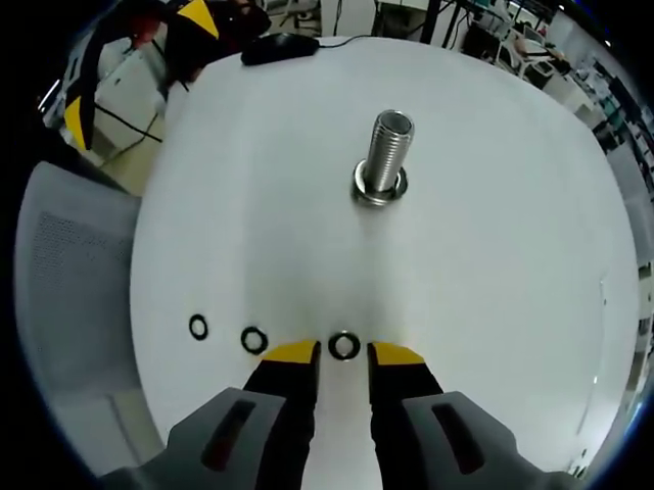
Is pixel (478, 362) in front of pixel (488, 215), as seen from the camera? yes
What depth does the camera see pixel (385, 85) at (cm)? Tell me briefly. I'd estimate 18.4cm.
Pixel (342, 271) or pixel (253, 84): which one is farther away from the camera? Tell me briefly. Pixel (253, 84) is more distant.
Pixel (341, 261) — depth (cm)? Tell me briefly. The depth is 13.8cm.
